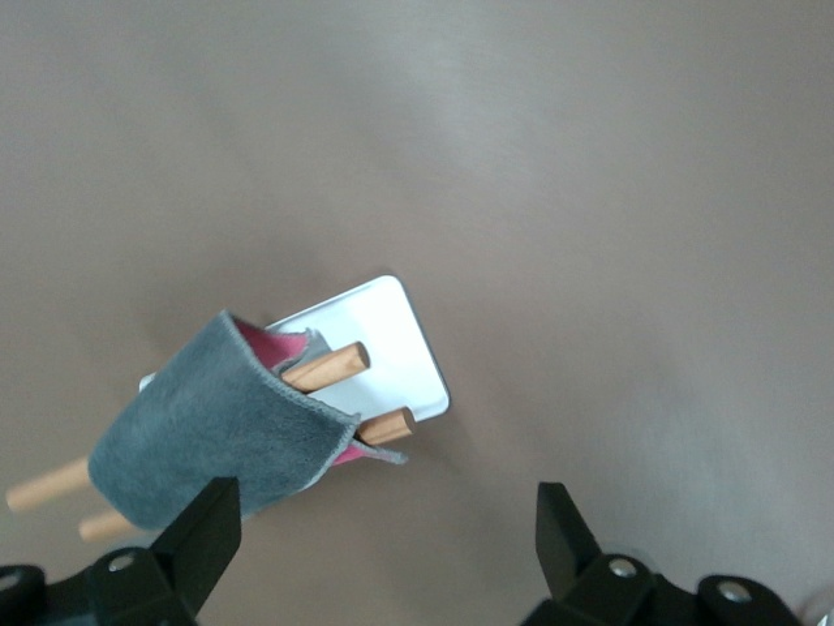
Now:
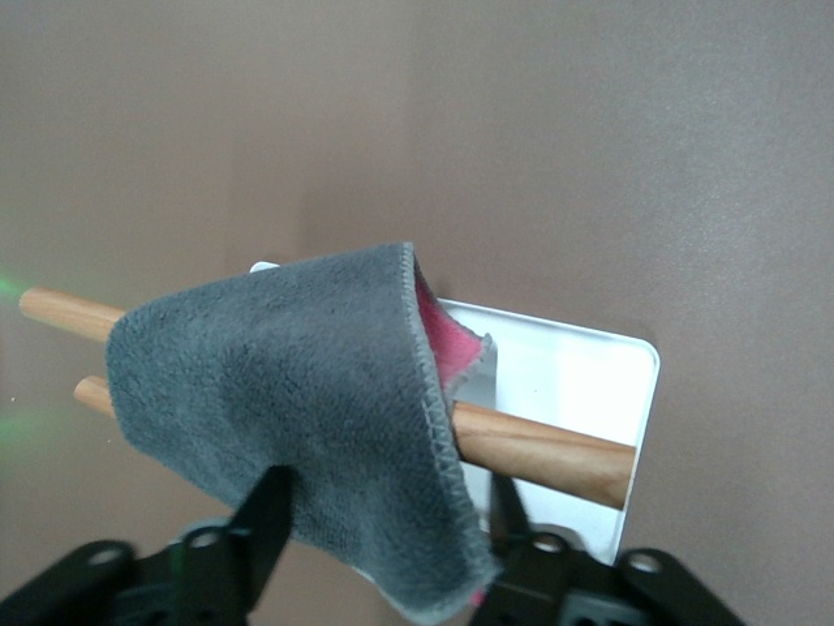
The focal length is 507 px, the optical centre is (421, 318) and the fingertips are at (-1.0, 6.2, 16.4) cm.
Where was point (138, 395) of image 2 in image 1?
[129, 490]
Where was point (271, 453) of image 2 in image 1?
[218, 462]
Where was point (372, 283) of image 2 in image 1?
[215, 347]
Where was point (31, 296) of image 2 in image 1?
[15, 495]
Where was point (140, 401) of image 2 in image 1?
[132, 493]
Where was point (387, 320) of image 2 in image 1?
[233, 359]
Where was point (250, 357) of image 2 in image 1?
[175, 422]
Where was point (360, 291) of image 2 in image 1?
[211, 355]
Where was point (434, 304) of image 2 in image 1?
[264, 332]
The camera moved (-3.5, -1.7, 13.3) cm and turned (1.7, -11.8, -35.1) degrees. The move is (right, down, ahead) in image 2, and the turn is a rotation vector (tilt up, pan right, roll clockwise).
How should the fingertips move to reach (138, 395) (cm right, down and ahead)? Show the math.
Match in image 1: (129, 490)
Lens distortion: small
Corrected for the turn = (129, 490) rotated by (-1.7, 11.8, 35.1) degrees = (205, 336)
Disparity in x = 205 - 138 = 67 px
Pixels from centre = 205 - 421 = -216 px
Depth = (focal length * move right - pixels from centre * move ahead) / disparity = (507 * (-3.5) - (-216) * 13.3) / 67 = (-1774.5 - (-2872.8)) / 67 = 1098.3 / 67 = 16.4 cm
Right of the camera = (x - centre x) * depth / focal length = (138 - 421) * 16.4 / 507 = -9.2 cm
Down from the camera = (y - centre y) * depth / focal length = (395 - 318) * 16.4 / 507 = 2.5 cm
Offset = (right, down, depth) - fingertips = (-9.2, 2.5, 16.4) - (-1.0, 6.2, 16.4) = (-8.2, -3.7, 0.0) cm
Between the fingers? no
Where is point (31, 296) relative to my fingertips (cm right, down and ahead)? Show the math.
Match in image 1: (15, 495)
Lens distortion: small
Corrected for the turn = (15, 495) rotated by (-1.7, 11.8, 35.1) degrees = (132, 283)
Disparity in x = 132 - 31 = 101 px
Pixels from centre = 132 - 421 = -289 px
Depth = (focal length * move right - pixels from centre * move ahead) / disparity = (507 * (-3.5) - (-289) * 13.3) / 101 = (-1774.5 - (-3843.7)) / 101 = 2069.2 / 101 = 20.5 cm
Right of the camera = (x - centre x) * depth / focal length = (31 - 421) * 20.5 / 507 = -15.8 cm
Down from the camera = (y - centre y) * depth / focal length = (296 - 318) * 20.5 / 507 = -0.9 cm
Offset = (right, down, depth) - fingertips = (-15.8, -0.9, 20.5) - (-1.0, 6.2, 16.4) = (-14.8, -7.1, 4.1) cm
Between the fingers? no
